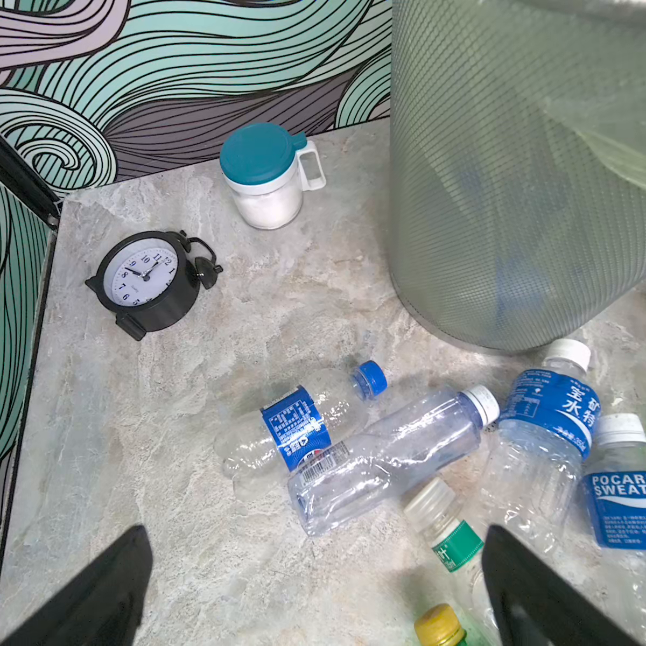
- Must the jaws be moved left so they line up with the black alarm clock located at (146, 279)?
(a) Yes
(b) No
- (a) Yes
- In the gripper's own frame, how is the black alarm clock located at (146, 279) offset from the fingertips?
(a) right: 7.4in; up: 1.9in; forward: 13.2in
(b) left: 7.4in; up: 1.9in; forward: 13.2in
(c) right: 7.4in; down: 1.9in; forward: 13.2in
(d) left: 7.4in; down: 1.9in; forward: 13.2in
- (d) left: 7.4in; down: 1.9in; forward: 13.2in
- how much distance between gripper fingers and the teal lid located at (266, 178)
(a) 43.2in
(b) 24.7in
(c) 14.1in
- (c) 14.1in
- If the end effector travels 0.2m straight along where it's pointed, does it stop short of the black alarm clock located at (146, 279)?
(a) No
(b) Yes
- (b) Yes
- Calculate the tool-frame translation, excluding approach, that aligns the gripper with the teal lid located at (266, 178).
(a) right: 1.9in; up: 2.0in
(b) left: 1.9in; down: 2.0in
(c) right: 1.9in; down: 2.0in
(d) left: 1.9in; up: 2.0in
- (d) left: 1.9in; up: 2.0in
